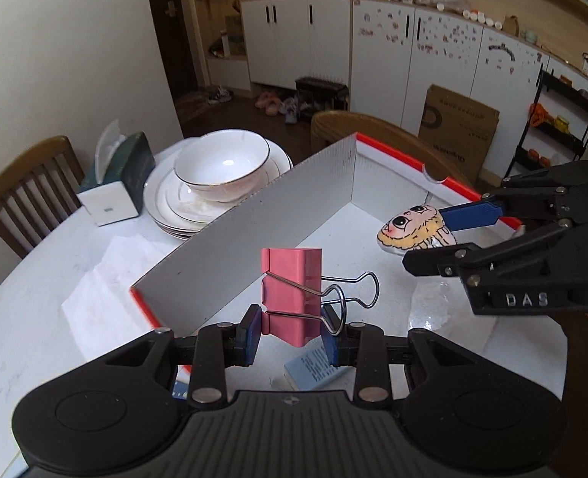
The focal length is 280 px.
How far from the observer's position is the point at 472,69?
1.154m

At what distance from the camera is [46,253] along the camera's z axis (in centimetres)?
34.9

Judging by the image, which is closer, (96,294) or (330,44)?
(96,294)

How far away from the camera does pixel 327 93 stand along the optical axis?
1.770 metres

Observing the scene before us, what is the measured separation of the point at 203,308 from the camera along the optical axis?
262 mm

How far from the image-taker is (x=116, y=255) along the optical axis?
0.337 meters

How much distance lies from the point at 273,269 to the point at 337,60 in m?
1.997

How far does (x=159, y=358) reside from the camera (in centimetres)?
7.3

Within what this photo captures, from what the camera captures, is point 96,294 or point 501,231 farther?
point 96,294

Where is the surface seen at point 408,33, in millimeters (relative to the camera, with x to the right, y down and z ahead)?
(679, -1212, 1250)

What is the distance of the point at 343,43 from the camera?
5.086 ft

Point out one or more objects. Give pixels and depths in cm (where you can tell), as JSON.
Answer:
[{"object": "small blue printed packet", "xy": [313, 370], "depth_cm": 21.4}, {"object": "tabletop", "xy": [47, 294]}, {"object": "box", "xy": [256, 226], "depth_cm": 26.1}]

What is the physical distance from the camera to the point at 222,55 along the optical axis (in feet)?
7.473

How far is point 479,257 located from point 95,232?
47.9cm

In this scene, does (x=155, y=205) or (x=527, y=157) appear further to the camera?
(x=527, y=157)

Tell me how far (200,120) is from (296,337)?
248.2 cm

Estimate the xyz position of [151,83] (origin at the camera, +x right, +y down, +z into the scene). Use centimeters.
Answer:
(-58.7, -64.7, 94.2)

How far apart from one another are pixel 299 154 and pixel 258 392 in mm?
1828
